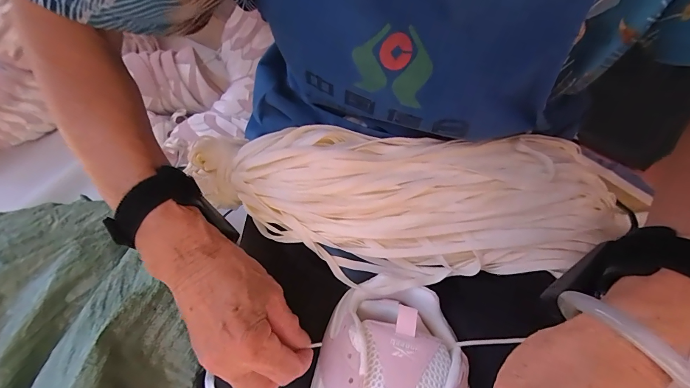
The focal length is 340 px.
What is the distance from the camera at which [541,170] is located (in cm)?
31.1

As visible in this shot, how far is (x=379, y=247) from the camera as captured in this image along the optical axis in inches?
12.49

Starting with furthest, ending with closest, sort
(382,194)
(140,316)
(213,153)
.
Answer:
(140,316), (213,153), (382,194)

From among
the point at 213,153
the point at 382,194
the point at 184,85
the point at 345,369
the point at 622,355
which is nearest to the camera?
the point at 622,355

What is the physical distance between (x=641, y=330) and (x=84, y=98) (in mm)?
353

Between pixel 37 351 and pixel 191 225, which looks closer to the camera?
pixel 191 225

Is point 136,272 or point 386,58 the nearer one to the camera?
point 386,58

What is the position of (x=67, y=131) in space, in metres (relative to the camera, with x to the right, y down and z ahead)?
(-0.190, -0.043, 0.231)

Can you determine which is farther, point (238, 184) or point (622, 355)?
point (238, 184)

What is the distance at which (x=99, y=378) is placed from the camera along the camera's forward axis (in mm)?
347

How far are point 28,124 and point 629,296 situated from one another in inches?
48.59

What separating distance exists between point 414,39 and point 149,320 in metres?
0.432

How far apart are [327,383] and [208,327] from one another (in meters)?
0.108

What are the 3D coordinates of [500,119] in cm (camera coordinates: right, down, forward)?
(13.8, -6.6, 30.0)

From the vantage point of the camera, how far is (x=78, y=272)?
456 mm

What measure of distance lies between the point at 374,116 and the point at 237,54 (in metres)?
0.645

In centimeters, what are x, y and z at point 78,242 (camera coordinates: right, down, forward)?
(-38.0, 6.9, 47.9)

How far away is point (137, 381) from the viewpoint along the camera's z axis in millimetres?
383

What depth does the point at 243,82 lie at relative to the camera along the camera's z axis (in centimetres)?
78.6

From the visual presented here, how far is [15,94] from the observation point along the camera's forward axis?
85.5 centimetres

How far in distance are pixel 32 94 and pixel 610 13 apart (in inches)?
47.29

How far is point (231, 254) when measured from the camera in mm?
234

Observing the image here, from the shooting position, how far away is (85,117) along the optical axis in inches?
9.14
